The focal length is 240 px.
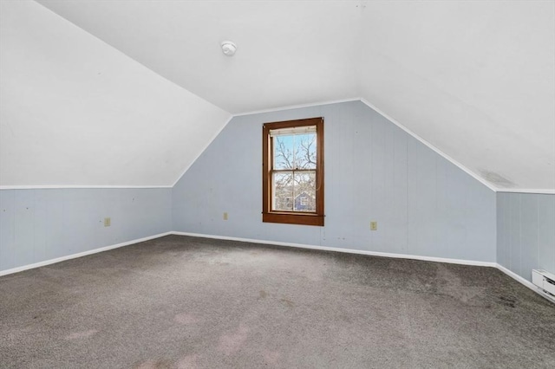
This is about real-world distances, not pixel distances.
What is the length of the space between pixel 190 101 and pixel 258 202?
1.71 m

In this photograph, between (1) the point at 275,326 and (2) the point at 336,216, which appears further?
(2) the point at 336,216

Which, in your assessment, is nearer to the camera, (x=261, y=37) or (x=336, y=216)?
(x=261, y=37)

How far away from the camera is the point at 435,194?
9.66 ft

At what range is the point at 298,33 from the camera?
71.3 inches

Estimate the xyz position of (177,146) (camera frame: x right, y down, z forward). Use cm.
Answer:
(-156, -59, 381)

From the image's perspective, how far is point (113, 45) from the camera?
2016mm

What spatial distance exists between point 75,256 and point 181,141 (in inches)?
79.5

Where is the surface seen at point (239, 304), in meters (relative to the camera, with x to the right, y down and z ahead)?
(-0.29, 0.92, 1.88)

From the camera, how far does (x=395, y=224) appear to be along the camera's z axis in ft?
10.2

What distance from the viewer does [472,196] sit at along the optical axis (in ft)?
9.23

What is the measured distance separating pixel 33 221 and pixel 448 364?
12.8ft

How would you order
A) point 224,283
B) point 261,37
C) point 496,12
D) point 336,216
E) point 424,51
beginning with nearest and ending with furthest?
1. point 496,12
2. point 424,51
3. point 261,37
4. point 224,283
5. point 336,216

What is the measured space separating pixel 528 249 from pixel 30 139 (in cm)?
467

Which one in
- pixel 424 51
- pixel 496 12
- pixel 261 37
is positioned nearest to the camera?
pixel 496 12

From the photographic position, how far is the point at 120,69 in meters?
2.25

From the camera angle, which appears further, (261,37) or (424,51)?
(261,37)

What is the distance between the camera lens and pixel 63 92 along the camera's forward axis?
2.11 metres

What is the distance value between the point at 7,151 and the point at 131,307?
6.12 ft

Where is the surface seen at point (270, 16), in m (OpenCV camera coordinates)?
(-0.05, -1.12, 1.64)

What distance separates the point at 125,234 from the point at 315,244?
284 centimetres

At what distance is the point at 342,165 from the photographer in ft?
11.0

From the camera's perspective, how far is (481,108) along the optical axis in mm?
1588
